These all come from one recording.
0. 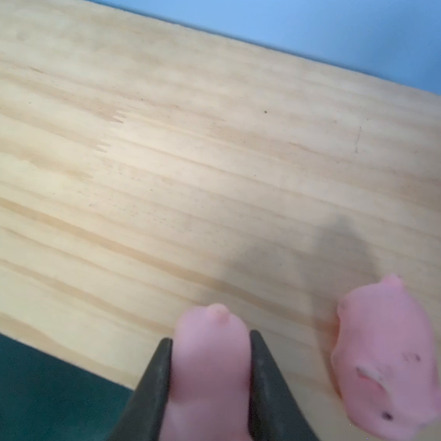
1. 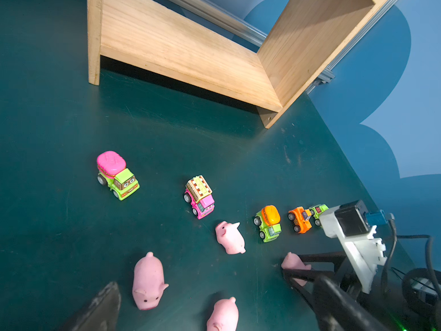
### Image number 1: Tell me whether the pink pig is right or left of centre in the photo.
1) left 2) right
1

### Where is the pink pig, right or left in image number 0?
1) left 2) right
2

